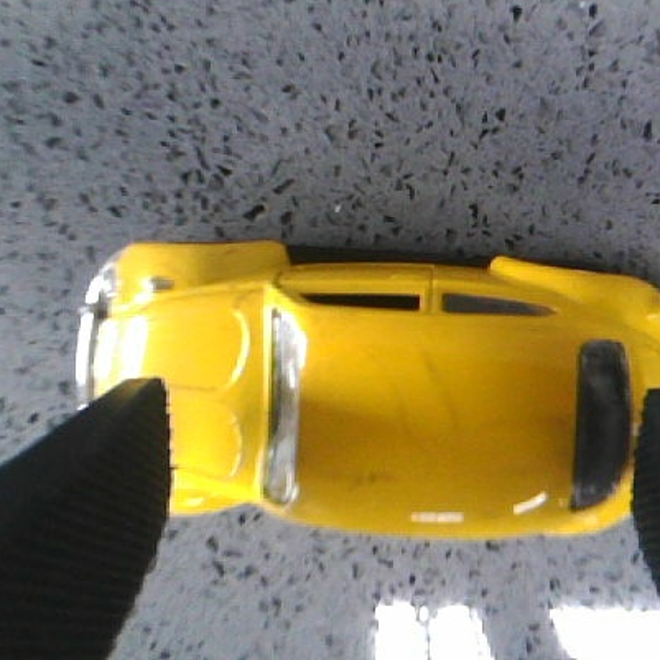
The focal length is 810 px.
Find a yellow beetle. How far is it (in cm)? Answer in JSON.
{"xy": [387, 397], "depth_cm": 12.3}
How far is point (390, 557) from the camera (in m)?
0.160
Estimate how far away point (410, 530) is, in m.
0.125
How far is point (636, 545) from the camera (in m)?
0.160
